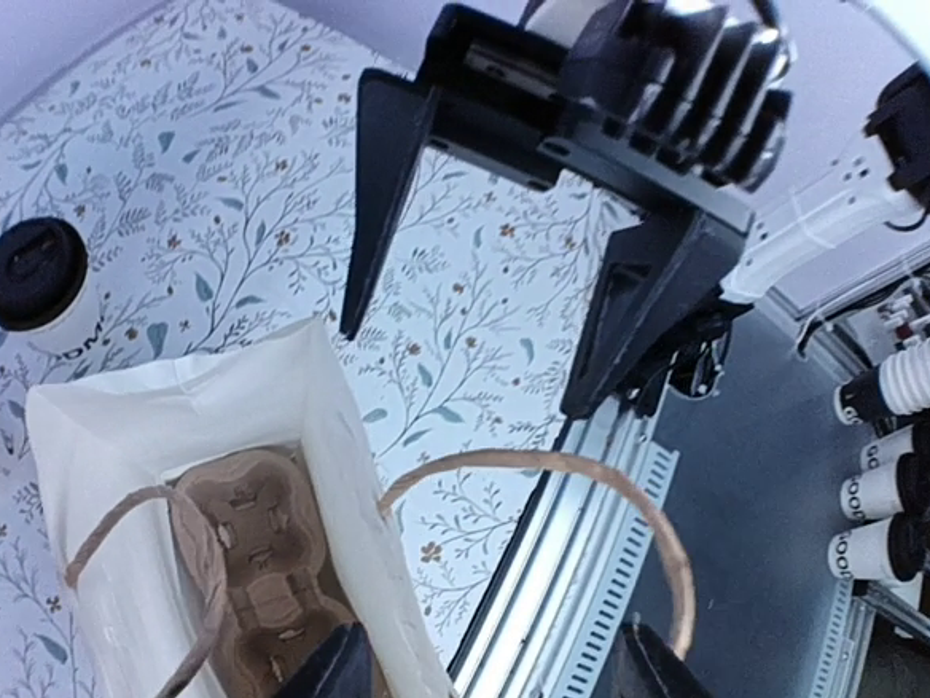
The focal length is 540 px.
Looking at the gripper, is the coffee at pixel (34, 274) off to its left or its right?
left

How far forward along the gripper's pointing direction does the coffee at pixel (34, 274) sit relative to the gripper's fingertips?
21.1 centimetres

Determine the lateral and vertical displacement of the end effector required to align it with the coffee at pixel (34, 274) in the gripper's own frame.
left: 30.9 centimetres / up: 3.1 centimetres

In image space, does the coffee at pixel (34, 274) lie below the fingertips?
no

